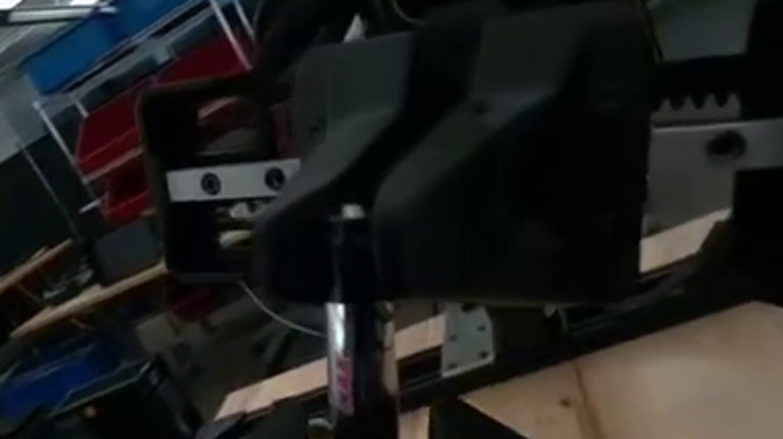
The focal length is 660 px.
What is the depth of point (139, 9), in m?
3.330
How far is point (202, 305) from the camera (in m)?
3.563
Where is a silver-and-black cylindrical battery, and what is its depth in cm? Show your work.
Position in the image: (360, 318)
Edges: (327, 356), (392, 354)
Size in pixels = sqrt((392 - 327)**2 + (356 - 354)**2) = 65 px
Actual size ~ 1.0 cm
Depth = focal length * actual size / size in pixels = 660 * 1.0 / 65 = 10.2 cm
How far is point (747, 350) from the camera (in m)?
0.455
